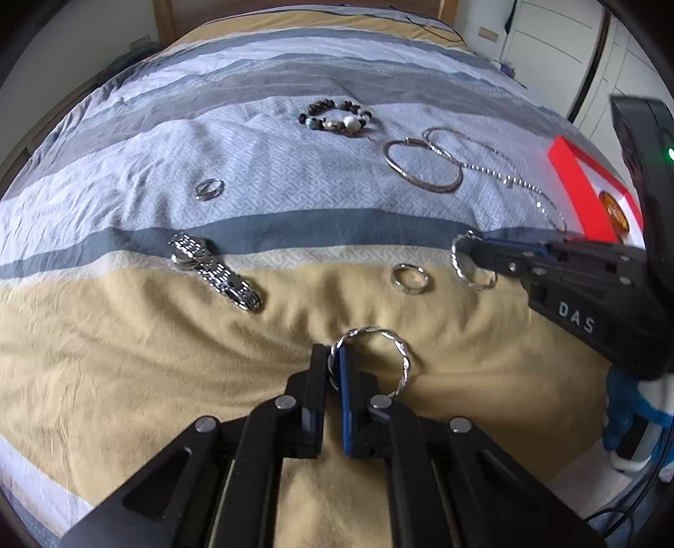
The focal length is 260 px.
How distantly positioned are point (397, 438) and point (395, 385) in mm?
46

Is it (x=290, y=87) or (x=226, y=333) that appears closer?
(x=226, y=333)

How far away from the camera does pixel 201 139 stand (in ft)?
0.594

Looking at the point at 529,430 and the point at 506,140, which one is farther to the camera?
the point at 506,140

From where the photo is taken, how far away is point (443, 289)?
12.7 centimetres

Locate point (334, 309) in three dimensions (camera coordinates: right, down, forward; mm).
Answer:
(0, 12, 118)

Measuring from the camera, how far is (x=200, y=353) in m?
0.104

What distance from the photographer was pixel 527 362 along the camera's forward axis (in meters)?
0.107

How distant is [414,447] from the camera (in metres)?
0.057

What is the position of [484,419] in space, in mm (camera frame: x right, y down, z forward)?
(70, 63, 93)

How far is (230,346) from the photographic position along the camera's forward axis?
4.20 inches

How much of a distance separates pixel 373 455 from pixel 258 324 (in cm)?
7.4

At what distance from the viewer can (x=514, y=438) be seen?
8.8 centimetres

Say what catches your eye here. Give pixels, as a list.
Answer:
- plain ring (408,278)
- twisted hoop (391,344)

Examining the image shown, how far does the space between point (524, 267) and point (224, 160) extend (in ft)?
0.678

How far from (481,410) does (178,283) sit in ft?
0.540

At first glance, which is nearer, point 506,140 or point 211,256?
point 211,256

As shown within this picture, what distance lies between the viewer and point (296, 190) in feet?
0.502
